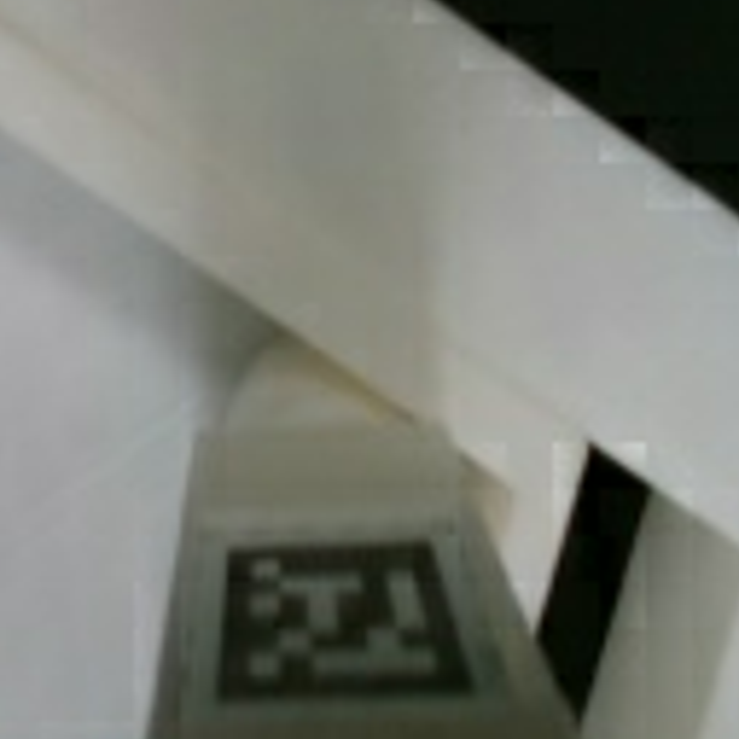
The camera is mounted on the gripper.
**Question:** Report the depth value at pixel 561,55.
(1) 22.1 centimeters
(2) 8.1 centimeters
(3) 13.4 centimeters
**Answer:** 3

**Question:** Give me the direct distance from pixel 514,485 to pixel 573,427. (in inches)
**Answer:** 0.3 inches

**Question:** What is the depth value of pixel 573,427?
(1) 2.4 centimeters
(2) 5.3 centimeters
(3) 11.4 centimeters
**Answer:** 3

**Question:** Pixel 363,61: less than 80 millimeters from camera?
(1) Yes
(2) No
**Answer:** 2

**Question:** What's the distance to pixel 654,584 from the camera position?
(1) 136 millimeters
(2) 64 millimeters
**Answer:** 1

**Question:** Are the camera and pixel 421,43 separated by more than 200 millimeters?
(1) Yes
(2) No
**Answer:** 2

